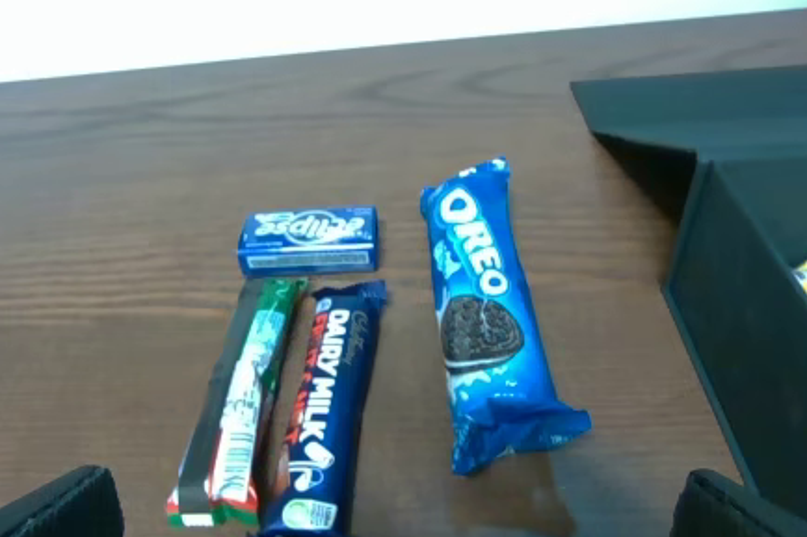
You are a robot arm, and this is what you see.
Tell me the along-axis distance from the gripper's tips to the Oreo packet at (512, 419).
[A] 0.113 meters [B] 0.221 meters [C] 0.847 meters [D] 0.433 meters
[A] 0.113 meters
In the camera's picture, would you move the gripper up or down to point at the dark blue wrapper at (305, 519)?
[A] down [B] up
[A] down
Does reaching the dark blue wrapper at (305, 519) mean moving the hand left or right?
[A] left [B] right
[A] left
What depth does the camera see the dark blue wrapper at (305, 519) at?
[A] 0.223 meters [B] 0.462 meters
[A] 0.223 meters
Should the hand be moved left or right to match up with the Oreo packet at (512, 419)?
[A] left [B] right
[B] right
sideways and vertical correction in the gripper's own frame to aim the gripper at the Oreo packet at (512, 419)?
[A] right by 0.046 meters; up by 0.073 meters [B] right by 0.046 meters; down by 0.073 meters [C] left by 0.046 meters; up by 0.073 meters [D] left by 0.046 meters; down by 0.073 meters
[B] right by 0.046 meters; down by 0.073 meters
